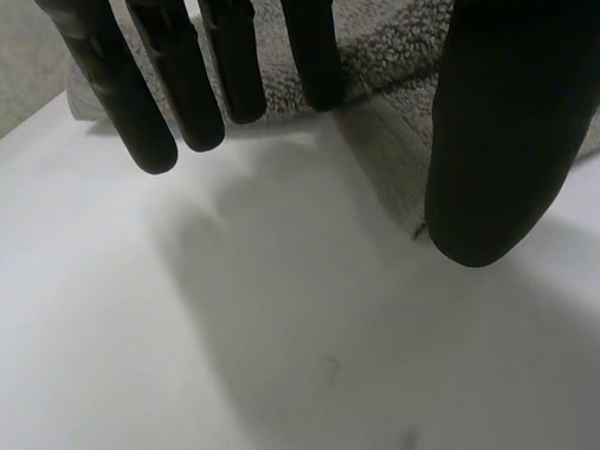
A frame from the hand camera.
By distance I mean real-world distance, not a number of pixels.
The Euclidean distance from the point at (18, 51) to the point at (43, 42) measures 2.9 cm.
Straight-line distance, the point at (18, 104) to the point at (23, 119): 1.7 cm.
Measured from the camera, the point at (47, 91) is 54.9 cm away.
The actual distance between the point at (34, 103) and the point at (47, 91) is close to 2.1 cm.
